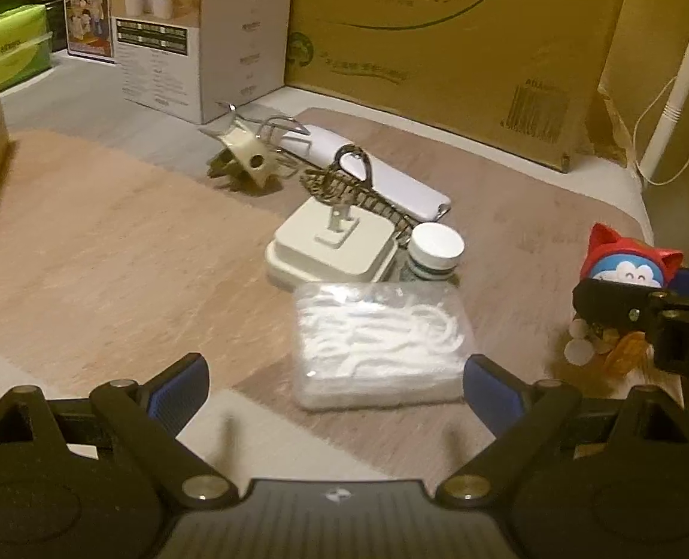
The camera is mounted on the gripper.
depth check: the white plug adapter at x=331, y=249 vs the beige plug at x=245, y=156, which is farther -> the beige plug
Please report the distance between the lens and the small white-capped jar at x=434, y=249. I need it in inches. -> 9.5 inches
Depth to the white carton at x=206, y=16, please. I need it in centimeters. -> 30.7 centimeters
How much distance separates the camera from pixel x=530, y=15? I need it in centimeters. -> 31.6 centimeters
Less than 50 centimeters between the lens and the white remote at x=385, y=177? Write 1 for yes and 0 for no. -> 1
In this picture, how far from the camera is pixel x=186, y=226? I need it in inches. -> 10.7 inches
